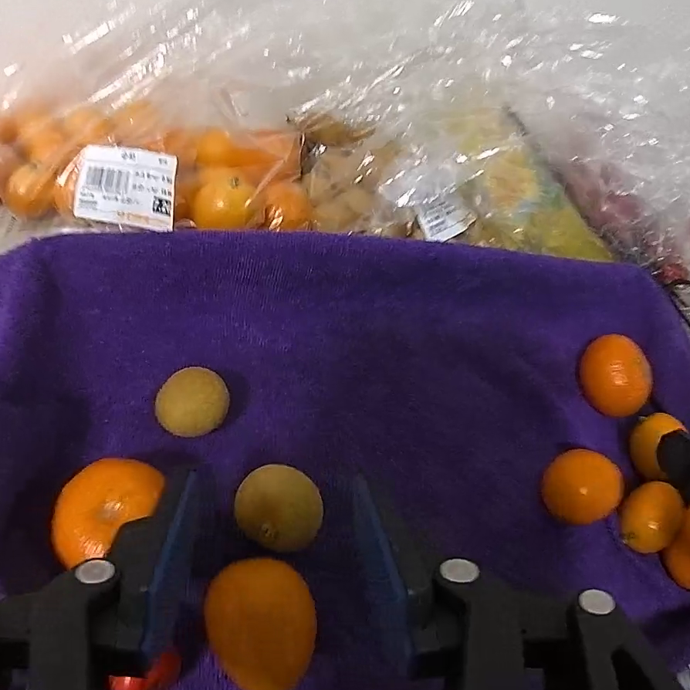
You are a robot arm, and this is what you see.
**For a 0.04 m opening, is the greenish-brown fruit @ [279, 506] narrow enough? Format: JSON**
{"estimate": true}

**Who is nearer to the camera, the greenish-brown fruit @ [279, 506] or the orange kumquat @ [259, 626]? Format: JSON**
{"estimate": "orange kumquat"}

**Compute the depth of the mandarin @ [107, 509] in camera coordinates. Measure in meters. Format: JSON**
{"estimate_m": 0.122}

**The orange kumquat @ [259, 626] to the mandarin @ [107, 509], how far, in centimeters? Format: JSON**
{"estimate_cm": 5.2}

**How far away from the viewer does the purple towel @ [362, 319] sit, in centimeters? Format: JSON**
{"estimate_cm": 20.4}

